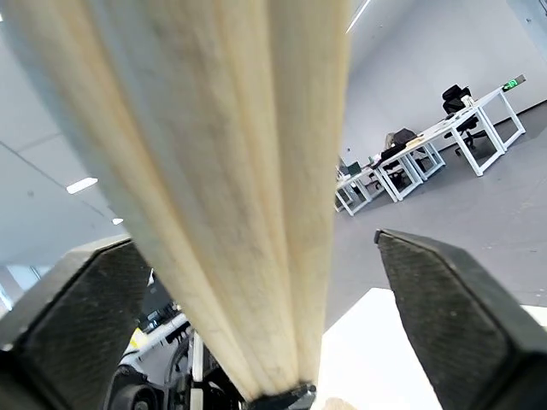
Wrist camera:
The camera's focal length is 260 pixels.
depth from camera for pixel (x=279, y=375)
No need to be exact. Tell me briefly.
From the lens, pixel (x=279, y=375) is about 0.10 m away.
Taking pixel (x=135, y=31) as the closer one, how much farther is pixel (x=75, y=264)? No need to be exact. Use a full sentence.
The depth offset of pixel (x=75, y=264) relative to pixel (x=135, y=31) is 0.03 m.
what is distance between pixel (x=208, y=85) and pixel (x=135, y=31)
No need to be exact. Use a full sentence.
The direct distance between pixel (x=208, y=85) and pixel (x=135, y=31) works out to 0.01 m.
